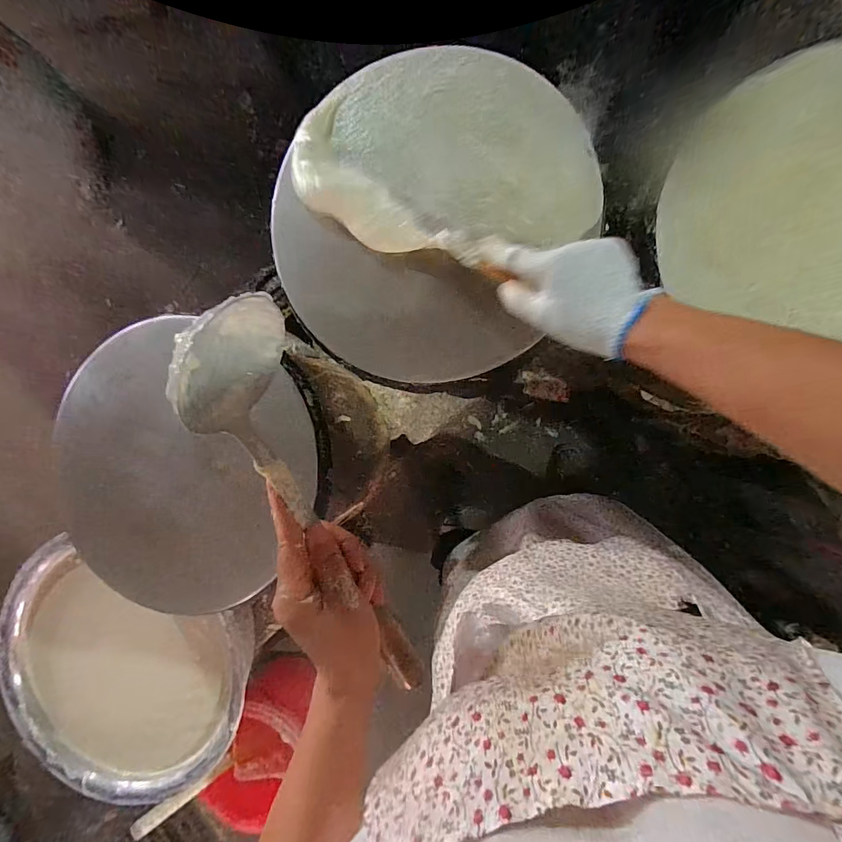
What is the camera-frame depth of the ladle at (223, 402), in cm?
32.9
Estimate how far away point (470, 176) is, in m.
0.463
